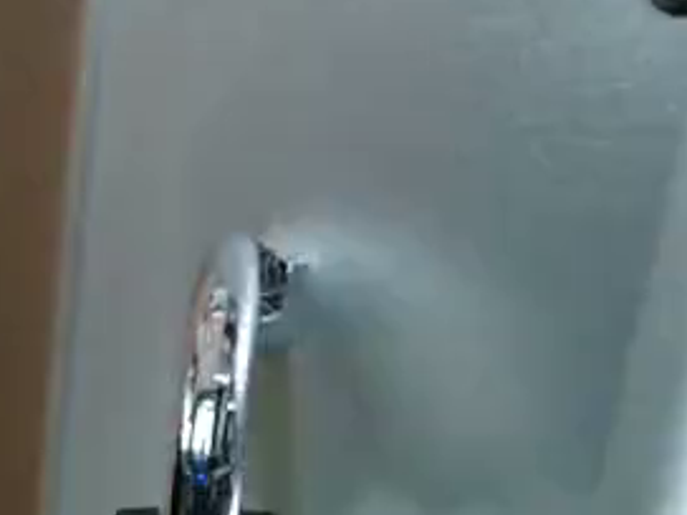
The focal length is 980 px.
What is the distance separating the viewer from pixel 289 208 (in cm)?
18.6

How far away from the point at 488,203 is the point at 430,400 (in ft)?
0.116

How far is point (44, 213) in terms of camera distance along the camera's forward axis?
368 millimetres

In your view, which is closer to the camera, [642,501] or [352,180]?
[642,501]

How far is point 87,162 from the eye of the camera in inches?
10.70

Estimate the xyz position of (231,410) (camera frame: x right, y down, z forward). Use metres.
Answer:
(-0.016, 0.021, 0.136)

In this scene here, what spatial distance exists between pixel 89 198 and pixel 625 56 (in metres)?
0.162

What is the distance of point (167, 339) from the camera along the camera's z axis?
0.224 meters

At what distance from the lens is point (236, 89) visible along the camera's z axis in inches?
7.75

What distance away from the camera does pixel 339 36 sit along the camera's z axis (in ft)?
0.572

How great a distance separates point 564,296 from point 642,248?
0.015 m

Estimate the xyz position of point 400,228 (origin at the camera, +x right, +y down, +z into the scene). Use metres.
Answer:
(0.009, -0.005, 0.169)

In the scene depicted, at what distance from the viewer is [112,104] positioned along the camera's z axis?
0.792ft

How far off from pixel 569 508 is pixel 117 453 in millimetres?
136

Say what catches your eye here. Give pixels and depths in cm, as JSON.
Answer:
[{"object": "metal handle", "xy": [215, 397], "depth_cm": 13.5}]

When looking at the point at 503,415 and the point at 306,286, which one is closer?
the point at 503,415

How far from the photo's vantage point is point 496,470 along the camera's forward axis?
0.530 ft

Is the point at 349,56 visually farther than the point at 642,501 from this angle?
Yes
